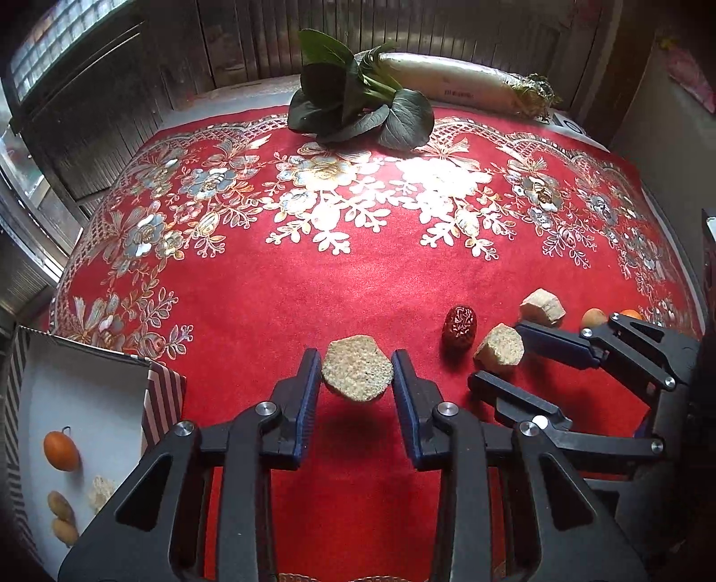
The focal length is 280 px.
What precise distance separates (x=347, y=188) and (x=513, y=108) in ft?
1.009

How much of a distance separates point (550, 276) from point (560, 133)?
12.34 inches

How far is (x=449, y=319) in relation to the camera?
0.482 feet

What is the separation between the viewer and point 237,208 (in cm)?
20.3

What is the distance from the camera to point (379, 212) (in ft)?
0.652

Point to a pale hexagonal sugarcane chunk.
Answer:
[358,374]

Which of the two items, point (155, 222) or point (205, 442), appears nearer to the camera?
point (205, 442)

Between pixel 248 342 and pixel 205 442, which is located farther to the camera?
pixel 248 342

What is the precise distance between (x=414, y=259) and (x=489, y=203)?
0.098 meters

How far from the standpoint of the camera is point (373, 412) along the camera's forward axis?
0.135m

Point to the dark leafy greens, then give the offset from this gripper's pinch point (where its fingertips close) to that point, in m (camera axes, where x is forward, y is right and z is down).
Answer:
(354, 108), offset (0.093, 0.000, -0.212)

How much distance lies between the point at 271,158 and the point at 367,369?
22.0 cm

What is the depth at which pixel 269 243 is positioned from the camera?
0.186m

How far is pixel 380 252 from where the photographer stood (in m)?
0.182

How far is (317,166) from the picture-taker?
22.5 cm

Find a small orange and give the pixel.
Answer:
(61, 450)

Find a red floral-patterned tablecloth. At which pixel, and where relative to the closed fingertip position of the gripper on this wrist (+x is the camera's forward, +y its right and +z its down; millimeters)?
(278, 287), offset (39, -48, -38)

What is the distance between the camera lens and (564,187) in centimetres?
23.0

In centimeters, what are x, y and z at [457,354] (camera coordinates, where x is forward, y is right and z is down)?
(15.0, 5.9, 3.6)

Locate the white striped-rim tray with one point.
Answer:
[27, 394]

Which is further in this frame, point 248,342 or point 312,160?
point 312,160

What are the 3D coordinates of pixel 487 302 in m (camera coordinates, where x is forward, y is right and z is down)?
(0.166, 0.087, 0.006)
